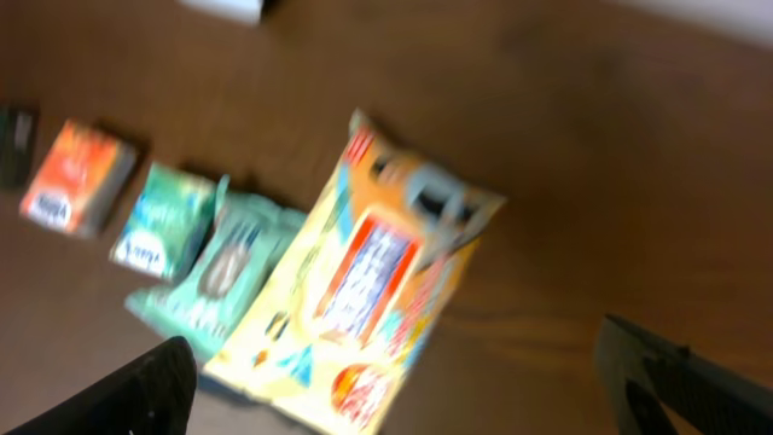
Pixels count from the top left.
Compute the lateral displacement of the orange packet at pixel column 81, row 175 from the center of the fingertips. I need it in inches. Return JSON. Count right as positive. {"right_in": -8.9}
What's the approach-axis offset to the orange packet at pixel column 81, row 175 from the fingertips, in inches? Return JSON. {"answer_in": 7.9}
